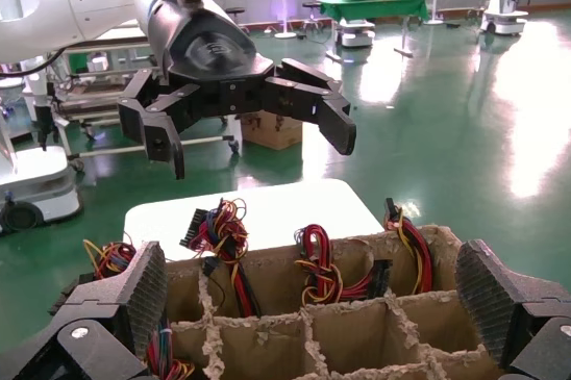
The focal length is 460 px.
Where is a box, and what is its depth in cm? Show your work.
Location: (271, 130)
Endpoints: (242, 123), (301, 138)
Size in the image = sqrt((301 - 242)^2 + (138 - 123)^2) = 61 px
True size ≈ 46.5 cm
Depth = focal length * true size / size in the image = 460 * 46.5 / 61 = 350.7 cm
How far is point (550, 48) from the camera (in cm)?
574.6
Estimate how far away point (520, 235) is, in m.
2.453
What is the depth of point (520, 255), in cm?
230.2
